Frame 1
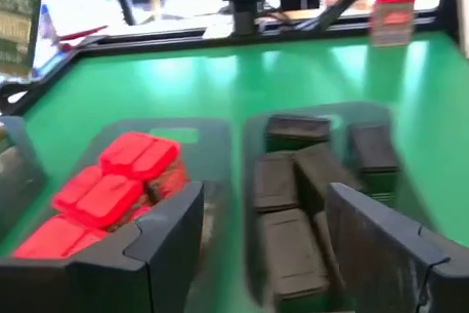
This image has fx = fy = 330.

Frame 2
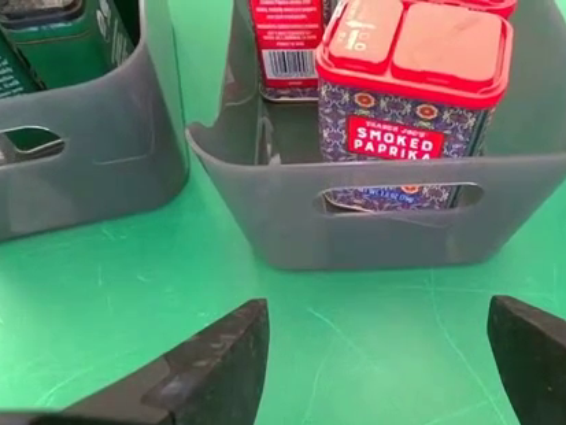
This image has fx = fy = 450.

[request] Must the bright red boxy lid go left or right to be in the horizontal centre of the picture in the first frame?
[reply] right
